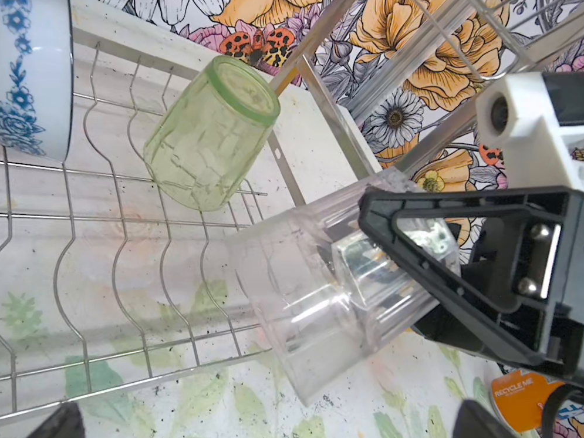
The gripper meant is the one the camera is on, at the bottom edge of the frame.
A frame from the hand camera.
fingers-to-blue-and-white bowl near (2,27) vertical offset, gripper frame (millimeters; use signs: + is up): 72
the green tumbler L-R distance from jaws (millimeters; positive means right): -44
the blue-and-white bowl sideways correction (millimeters; positive means right): -128
forward gap from the jaw tips along the gripper's axis to the green tumbler (millimeters): 208
